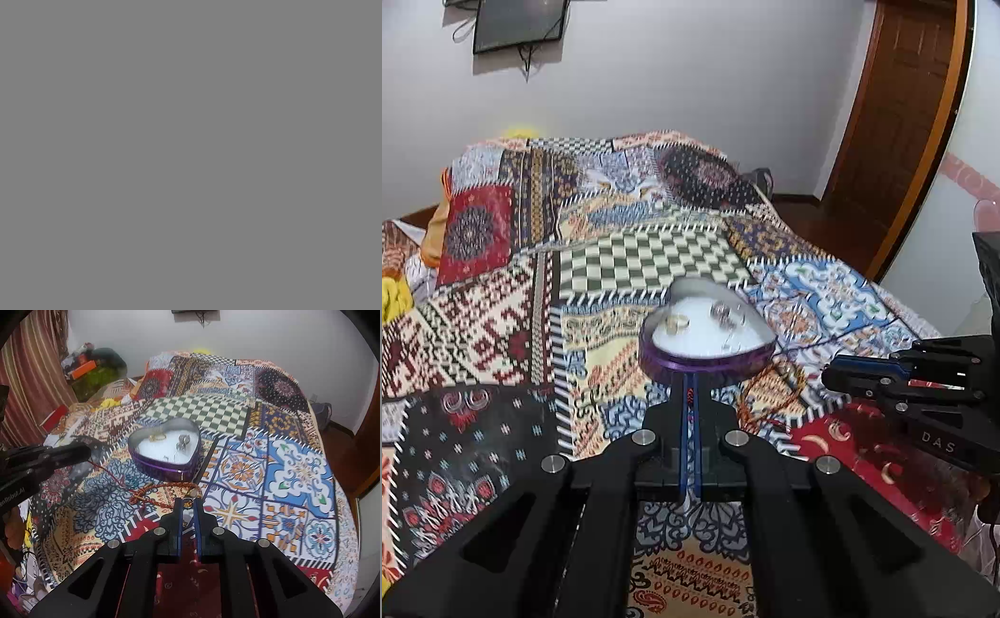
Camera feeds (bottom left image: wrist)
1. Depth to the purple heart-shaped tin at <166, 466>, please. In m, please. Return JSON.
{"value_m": 0.158}
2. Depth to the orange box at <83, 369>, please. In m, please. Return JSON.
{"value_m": 0.977}
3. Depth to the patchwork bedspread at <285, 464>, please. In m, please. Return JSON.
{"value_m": 0.182}
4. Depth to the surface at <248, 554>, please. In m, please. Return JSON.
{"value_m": 0.061}
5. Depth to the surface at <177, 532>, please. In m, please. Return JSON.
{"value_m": 0.080}
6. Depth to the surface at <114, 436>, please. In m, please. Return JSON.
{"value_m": 0.270}
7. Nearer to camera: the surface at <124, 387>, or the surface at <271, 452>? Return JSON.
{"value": "surface at <271, 452>"}
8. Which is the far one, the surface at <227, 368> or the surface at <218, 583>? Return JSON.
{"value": "surface at <227, 368>"}
